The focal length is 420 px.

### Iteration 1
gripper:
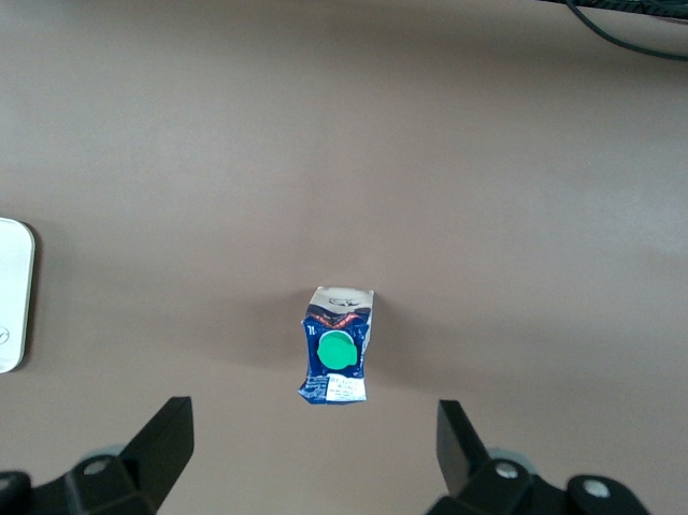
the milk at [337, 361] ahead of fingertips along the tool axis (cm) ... 21

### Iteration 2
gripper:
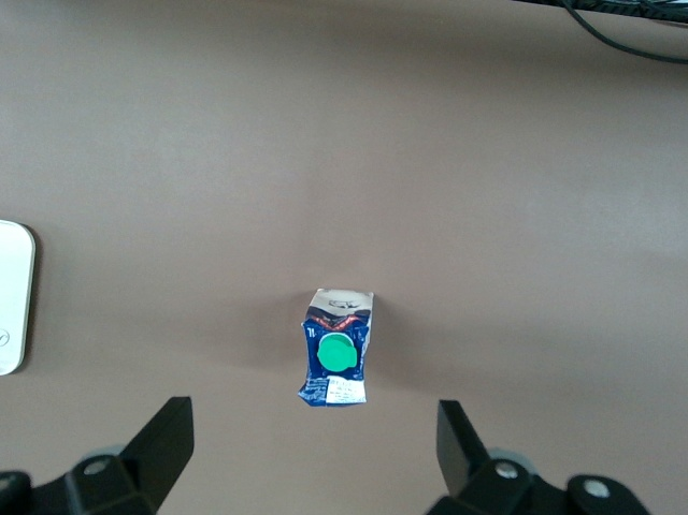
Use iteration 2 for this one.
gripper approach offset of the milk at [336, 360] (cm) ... 21
